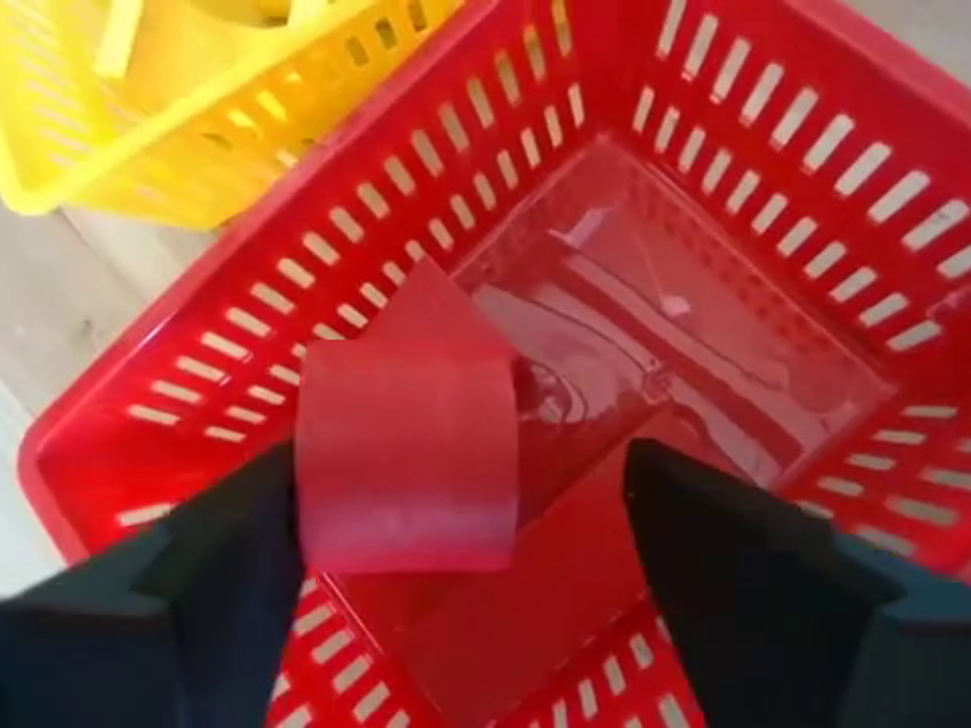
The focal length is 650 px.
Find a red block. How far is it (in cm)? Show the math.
Location: (403, 456)
Edge pixels: (296, 456), (516, 456)
Span in the image = 516 - 296 = 220 px
Real span: about 3.2 cm
Depth = focal length * real span / span in the image = 650 * 3.2 / 220 = 9.5 cm
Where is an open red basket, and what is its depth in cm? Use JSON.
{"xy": [899, 304], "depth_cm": 13.0}
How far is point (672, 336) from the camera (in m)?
0.150
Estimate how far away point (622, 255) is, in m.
0.155
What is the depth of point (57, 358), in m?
0.191
